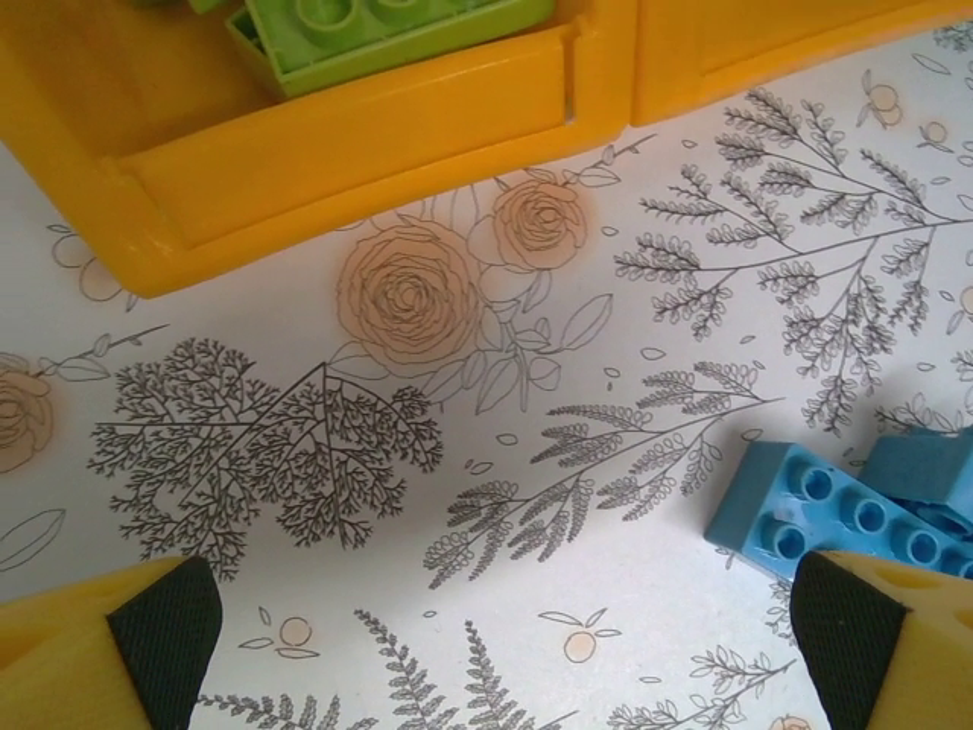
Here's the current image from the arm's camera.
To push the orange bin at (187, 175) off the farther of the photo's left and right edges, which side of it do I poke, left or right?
left
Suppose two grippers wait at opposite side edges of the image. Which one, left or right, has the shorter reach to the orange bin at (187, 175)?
left
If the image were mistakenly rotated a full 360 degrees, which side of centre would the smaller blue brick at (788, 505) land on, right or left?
right
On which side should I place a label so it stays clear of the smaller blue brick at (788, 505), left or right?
left
